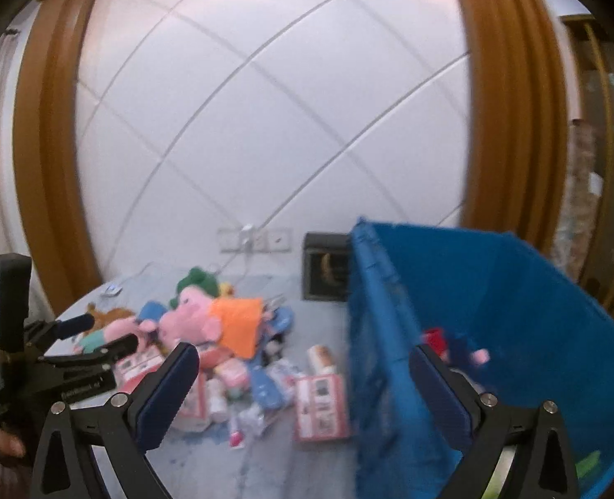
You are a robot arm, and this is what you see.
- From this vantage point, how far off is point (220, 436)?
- 35.0 cm
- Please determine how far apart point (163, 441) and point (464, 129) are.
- 118.8 cm
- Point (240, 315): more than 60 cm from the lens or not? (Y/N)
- N
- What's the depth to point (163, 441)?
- 31.4 cm
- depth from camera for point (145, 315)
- 52.5 cm
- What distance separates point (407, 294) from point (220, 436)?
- 50.7 cm
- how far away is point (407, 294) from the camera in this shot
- 56.3 cm
